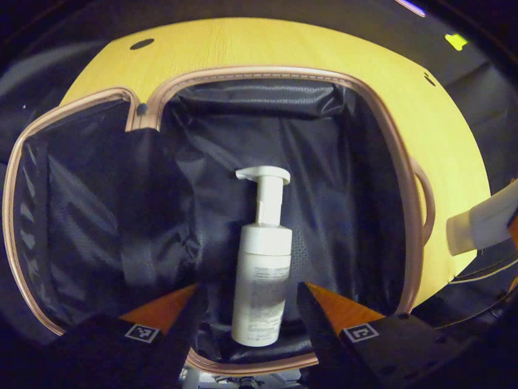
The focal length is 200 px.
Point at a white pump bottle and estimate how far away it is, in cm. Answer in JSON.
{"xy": [264, 247], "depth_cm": 14.3}
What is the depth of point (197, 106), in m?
0.170
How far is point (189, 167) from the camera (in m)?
0.185
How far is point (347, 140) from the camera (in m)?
0.204
